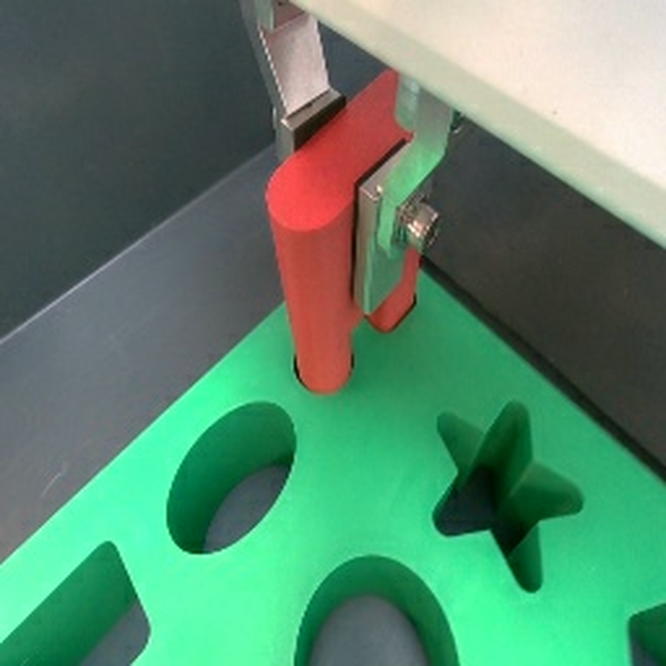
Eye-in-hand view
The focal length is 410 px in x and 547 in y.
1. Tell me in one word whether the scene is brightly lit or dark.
Bright
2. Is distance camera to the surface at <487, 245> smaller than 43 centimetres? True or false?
true
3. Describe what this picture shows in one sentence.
A gripper with metal fingers holds a red, rounded piece at an opening in a green board that has other cut-outs, including an oval and a star.
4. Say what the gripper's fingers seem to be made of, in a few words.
Shiny, silvery metal
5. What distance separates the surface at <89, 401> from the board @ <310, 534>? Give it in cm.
16.0 centimetres
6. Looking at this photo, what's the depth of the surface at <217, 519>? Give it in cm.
19.7 centimetres
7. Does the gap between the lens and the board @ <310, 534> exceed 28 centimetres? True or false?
false
